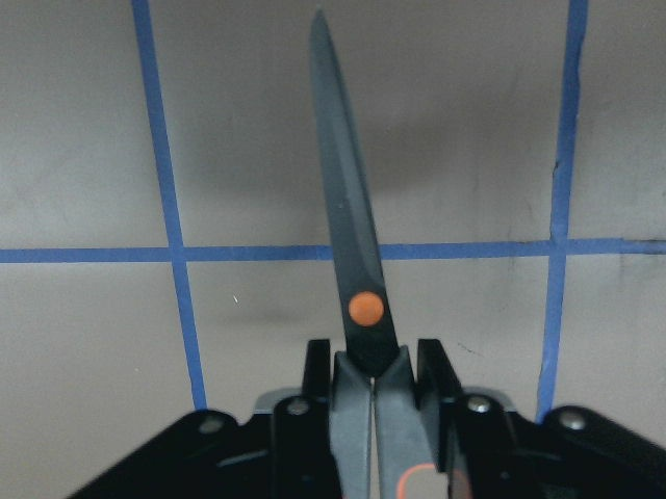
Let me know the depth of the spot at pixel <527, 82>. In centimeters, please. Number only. 26.6
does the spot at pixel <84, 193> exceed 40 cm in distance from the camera no
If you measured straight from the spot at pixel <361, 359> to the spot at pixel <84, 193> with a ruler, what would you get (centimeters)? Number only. 24.0
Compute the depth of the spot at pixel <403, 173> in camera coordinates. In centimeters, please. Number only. 28.5
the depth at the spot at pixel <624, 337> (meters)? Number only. 0.306
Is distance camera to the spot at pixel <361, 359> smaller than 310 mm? yes
